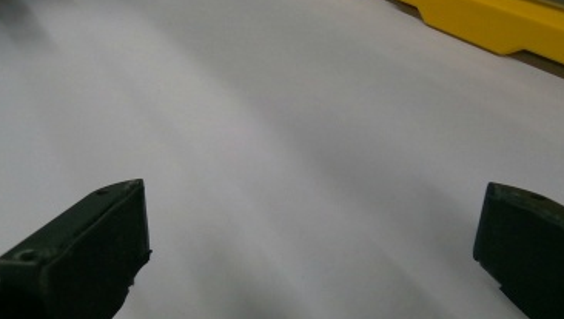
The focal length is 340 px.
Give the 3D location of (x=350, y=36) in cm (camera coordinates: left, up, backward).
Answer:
(-4.3, 7.7, -21.0)

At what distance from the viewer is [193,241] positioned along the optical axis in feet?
0.442

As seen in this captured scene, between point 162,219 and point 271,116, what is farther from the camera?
point 271,116

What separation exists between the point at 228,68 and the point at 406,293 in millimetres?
154

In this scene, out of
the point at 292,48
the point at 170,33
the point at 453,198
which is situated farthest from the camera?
the point at 170,33

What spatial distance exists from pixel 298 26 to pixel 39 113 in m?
0.168

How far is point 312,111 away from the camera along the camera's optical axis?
6.82 inches

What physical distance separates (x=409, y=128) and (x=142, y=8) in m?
0.225

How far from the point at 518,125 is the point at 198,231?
15.1cm

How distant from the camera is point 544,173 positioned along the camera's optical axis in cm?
13.8

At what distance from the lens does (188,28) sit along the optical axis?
9.30 inches

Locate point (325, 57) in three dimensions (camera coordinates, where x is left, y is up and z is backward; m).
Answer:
(-0.026, 0.060, -0.200)

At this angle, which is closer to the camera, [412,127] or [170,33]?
[412,127]

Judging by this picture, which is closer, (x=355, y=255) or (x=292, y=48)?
(x=355, y=255)

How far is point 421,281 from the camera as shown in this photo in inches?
4.59

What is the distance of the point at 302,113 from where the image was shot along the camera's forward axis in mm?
173

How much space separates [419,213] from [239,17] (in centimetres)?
18.1

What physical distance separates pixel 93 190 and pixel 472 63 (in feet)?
0.675

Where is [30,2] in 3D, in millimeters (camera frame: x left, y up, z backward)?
(220, 138, -289)

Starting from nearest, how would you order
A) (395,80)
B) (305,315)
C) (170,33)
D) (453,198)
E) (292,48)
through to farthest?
(305,315) → (453,198) → (395,80) → (292,48) → (170,33)

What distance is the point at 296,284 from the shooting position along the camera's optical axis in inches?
4.73

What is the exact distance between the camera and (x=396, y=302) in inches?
4.45

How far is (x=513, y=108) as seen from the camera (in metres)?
0.161
